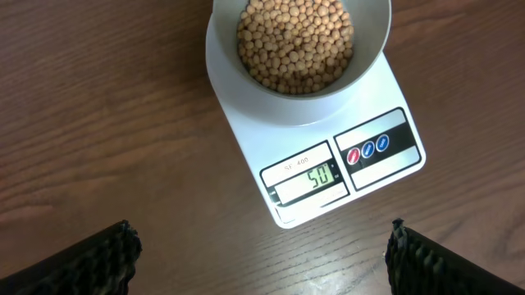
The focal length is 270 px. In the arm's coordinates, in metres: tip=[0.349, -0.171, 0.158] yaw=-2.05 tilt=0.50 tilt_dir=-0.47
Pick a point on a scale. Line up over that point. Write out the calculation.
Scale: at (330, 147)
Going straight down, the gripper lands at: (264, 193)
Gap right in the picture ~ 0.058 m
Gap up in the picture ~ 0.042 m
Picture right, in the arm's axes = (cos(yaw), sin(yaw)) = (cos(-2.05), sin(-2.05)) = (-0.461, -0.887)
Picture up, in the arm's axes = (-sin(yaw), cos(yaw)) = (0.887, -0.461)
Move = gap right * picture right + gap up * picture up = 0.058 * (-0.461, -0.887) + 0.042 * (0.887, -0.461) = (0.011, -0.071) m
Target = tip + move = (0.349, -0.171) + (0.011, -0.071) = (0.360, -0.242) m
Distance to move = sqrt(0.011**2 + (-0.071)**2) = 0.072 m
Lined up before moving (within 0.02 m)? 0.072 >= 0.02, so no
